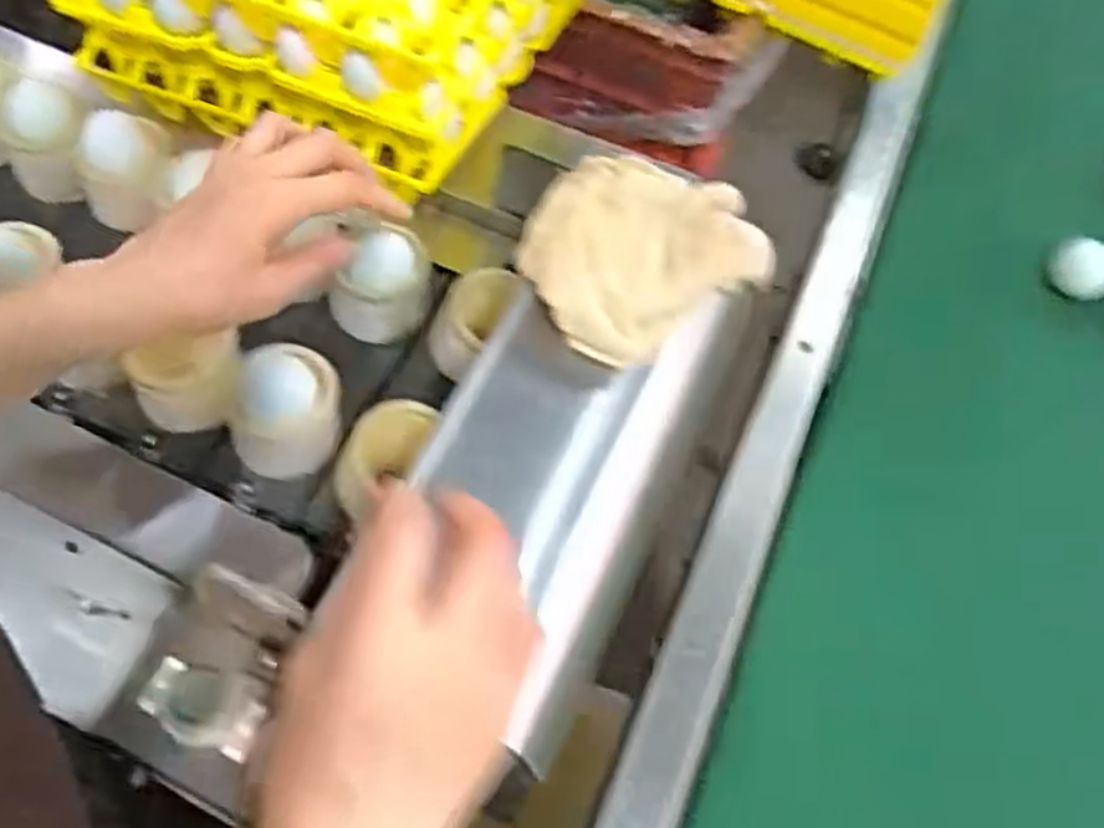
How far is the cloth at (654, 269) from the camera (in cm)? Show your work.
Edges: (549, 318), (741, 194)
Physical size ≈ 13.0 cm
Size in pixels = √((741 − 549)² + (318 − 194)²) = 229 px
Focal length ≈ 960 px
Distance from the camera = focal length × physical size / size in pixels = 960 × 13.0 / 229 = 54.5 cm
